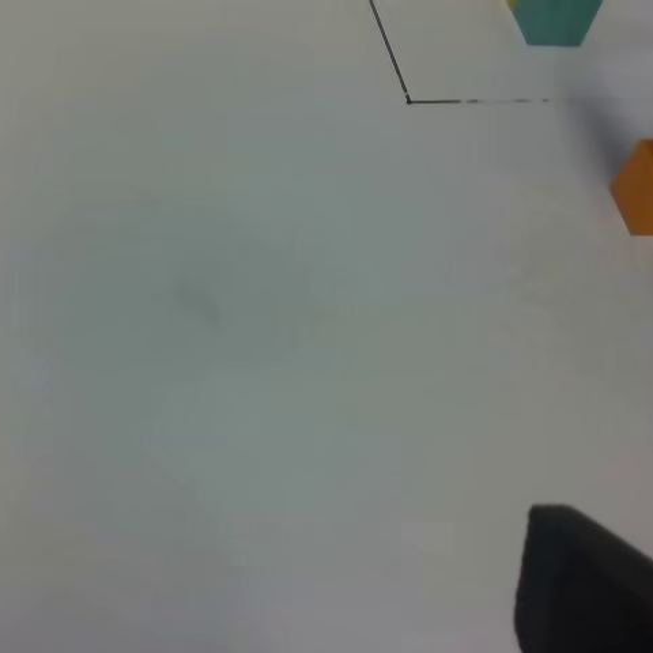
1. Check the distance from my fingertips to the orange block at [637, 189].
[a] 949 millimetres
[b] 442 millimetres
b
